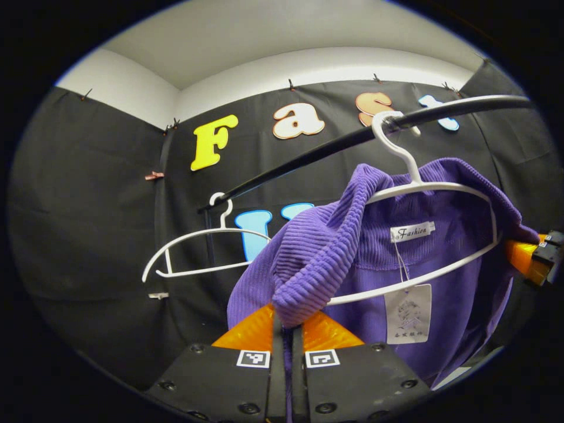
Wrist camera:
> Give me the range from the camera to pixel (190, 330). In meters, please. Leave out the unit.
0.737
> Quick one: depth of pixel (398, 110) (meters)? Leave out the unit.
0.642
> Which of pixel (261, 274) and pixel (305, 193) is at the front, depth-wise?
pixel (261, 274)
> For pixel (383, 254) and pixel (171, 211), whose distance to the camera is larger?
pixel (171, 211)
> How far away does pixel (195, 289) sit from the point where this was shot (meters)? Leave out the unit.
0.780
> Let me check the distance from pixel (398, 110) to pixel (261, 274). In meters, please. Leave out the unit.
0.971
> Compute the norm of the vector from pixel (195, 289) to pixel (190, 330). In meters, please. Leave out the unit.
0.310
